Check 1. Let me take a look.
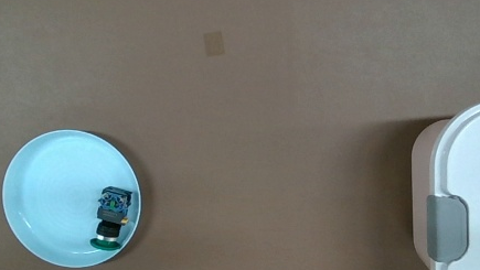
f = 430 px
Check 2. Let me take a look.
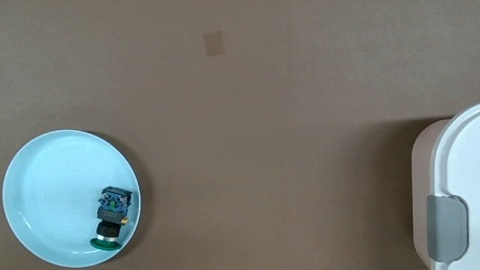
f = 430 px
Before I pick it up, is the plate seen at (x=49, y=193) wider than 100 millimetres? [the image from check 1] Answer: yes
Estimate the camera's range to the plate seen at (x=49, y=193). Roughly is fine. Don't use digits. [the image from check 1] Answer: five hundred seventy-six millimetres
